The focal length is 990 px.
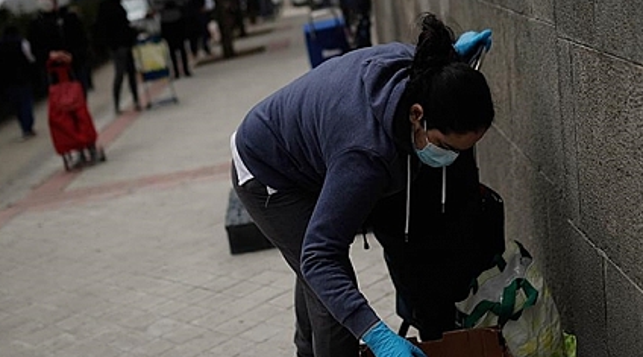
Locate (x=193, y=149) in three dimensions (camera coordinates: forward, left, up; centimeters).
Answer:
(1018, 131, 30)

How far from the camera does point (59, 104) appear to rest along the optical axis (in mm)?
9590

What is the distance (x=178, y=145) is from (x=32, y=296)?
4.46 metres

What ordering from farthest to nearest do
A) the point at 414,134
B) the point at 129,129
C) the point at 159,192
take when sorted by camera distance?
the point at 129,129, the point at 159,192, the point at 414,134

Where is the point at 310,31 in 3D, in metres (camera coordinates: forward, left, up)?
(11.60, 0.13, 1.72)

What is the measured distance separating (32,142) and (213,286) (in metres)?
7.45

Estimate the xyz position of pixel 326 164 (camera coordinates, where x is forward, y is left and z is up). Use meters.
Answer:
(3.06, -0.02, 0.04)

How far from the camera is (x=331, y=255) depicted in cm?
292

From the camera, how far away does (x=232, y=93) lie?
1393 cm

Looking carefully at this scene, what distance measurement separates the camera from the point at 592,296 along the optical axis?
10.6 ft

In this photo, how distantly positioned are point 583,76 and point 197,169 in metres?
6.47

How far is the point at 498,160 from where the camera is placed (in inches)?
189

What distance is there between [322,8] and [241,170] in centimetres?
1777

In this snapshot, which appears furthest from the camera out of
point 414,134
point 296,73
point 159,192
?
point 296,73

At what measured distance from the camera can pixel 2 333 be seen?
18.5ft

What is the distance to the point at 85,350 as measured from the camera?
5.18 metres

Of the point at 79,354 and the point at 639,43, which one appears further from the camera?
the point at 79,354

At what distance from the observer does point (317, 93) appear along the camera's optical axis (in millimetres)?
3195

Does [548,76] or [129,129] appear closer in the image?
[548,76]

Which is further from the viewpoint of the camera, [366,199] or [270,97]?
[270,97]

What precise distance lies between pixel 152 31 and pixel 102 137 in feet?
31.7

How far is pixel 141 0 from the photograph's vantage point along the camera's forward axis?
27.1m

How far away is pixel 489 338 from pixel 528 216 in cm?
100
